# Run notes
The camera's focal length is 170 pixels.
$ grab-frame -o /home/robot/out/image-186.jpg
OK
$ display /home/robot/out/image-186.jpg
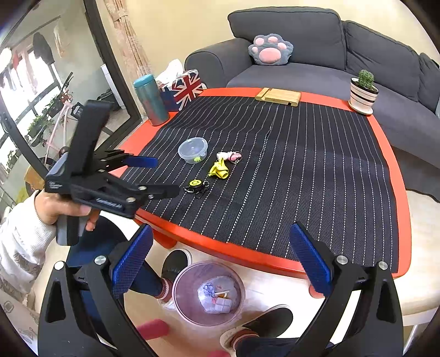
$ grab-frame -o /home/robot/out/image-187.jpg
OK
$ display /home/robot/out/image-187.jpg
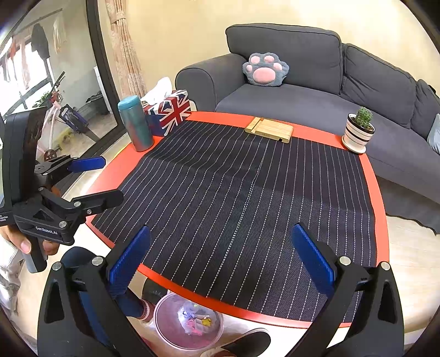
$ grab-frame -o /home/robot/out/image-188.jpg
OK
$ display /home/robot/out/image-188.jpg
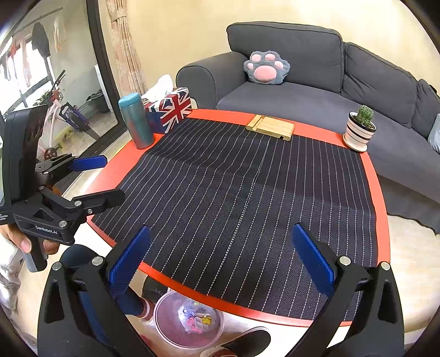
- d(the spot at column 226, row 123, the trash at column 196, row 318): 707 millimeters
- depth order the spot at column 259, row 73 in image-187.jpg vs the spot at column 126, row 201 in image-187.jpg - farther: the spot at column 259, row 73 in image-187.jpg
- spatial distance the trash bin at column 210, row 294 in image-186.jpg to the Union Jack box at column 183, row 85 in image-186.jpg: 747 millimeters
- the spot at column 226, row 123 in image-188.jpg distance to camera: 505 millimeters
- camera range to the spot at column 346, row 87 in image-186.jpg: 544 millimeters
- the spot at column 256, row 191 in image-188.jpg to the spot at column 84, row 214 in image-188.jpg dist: 279 millimeters
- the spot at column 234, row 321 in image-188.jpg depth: 486 millimeters
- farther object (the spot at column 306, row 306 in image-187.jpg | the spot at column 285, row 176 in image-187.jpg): the spot at column 285, row 176 in image-187.jpg
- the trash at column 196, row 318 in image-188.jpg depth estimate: 468 millimeters
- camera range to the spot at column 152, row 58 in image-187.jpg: 1092 millimeters
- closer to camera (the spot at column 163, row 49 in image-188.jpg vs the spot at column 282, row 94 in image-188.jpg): the spot at column 282, row 94 in image-188.jpg
